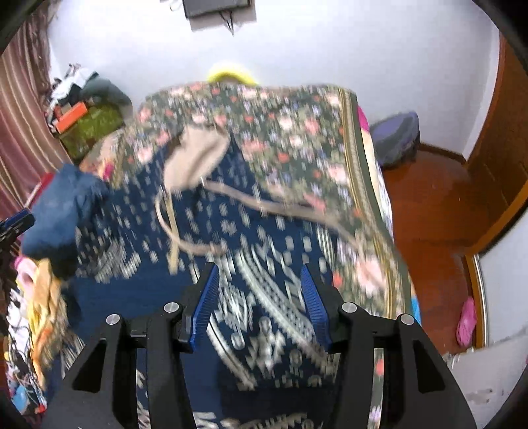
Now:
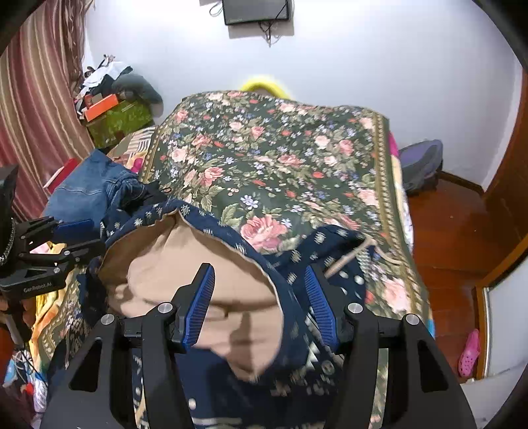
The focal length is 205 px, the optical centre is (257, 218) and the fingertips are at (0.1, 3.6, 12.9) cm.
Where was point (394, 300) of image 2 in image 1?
[367, 281]
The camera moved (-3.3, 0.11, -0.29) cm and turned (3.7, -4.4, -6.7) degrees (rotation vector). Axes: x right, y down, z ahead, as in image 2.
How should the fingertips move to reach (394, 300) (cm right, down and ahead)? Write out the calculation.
Match in image 1: (367, 281)
Lens distortion: too large to triangulate
Depth by eye ≈ 20.0 cm
Right of the camera ≈ 17.2 cm
Down from the camera ≈ 10.3 cm
From the fingertips = (right, down, depth) - fingertips = (17.2, 10.3, 20.0) - (0.1, 3.6, 12.9) = (17.1, 6.7, 7.1) cm
Between the fingers? no
